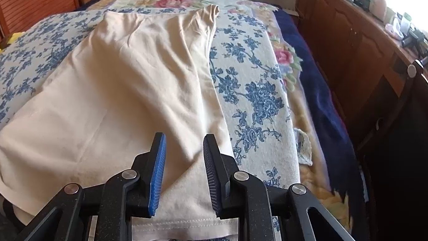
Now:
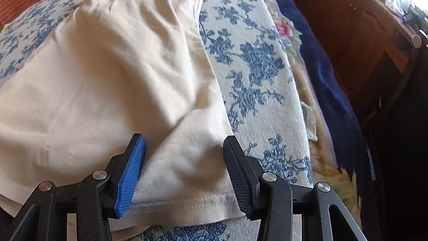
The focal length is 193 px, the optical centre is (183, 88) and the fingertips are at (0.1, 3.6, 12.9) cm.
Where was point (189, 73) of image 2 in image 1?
[202, 114]
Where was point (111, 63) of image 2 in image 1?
[133, 101]
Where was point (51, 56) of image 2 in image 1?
[71, 83]
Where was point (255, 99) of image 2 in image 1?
[256, 136]
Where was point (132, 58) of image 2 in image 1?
[154, 100]
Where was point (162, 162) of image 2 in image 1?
[183, 189]
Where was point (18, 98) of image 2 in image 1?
[42, 123]
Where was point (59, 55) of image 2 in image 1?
[79, 83]
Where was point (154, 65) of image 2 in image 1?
[173, 107]
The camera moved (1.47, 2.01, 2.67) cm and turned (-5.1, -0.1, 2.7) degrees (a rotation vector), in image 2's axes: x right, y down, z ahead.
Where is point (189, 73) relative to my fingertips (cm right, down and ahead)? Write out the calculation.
Match in image 1: (202, 114)
Lens distortion: small
Corrected for the turn = (202, 114) rotated by (5.1, 0.1, -2.7) degrees = (203, 96)
Disparity in y = 96 - 73 = 23 px
Pixels from centre = 96 - 88 = 8 px
Depth = (focal length * move down - pixels from centre * move ahead) / disparity = (193 * 2.01 - 8 * 2.67) / 23 = (387.93 - 21.36) / 23 = 366.57 / 23 = 15.9 cm
Right of the camera = (x - centre x) * depth / focal length = (189 - 183) * 15.9 / 193 = 0.5 cm
Down from the camera = (y - centre y) * depth / focal length = (73 - 88) * 15.9 / 193 = -1.2 cm
Offset = (right, down, depth) - fingertips = (0.5, -1.2, 15.9) - (0.1, 3.6, 12.9) = (0.4, -4.8, 3.0) cm
Is that point where the fingertips would close? no
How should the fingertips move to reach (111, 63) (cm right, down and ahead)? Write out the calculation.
Match in image 1: (133, 101)
Lens distortion: too large to triangulate
Estimated depth ~ 16.5 cm
Right of the camera ~ -6.6 cm
Down from the camera ~ -2.3 cm
Offset = (right, down, depth) - fingertips = (-6.6, -2.3, 16.5) - (0.1, 3.6, 12.9) = (-6.7, -5.9, 3.6) cm
Is that point where the fingertips would close? no
